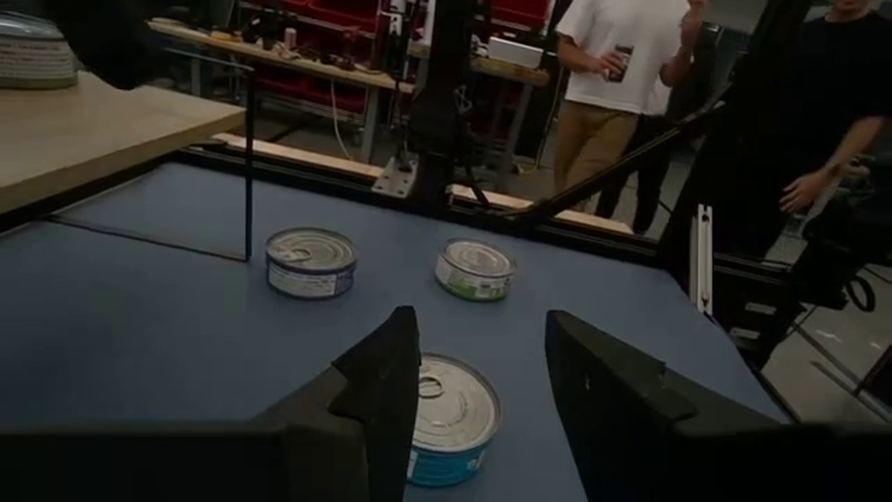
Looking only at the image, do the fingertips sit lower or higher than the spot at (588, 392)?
higher

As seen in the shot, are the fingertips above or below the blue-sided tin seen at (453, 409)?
above

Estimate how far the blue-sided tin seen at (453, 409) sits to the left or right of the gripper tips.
left: 0.8cm

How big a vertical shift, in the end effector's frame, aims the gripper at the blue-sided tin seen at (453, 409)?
down: 13.3cm

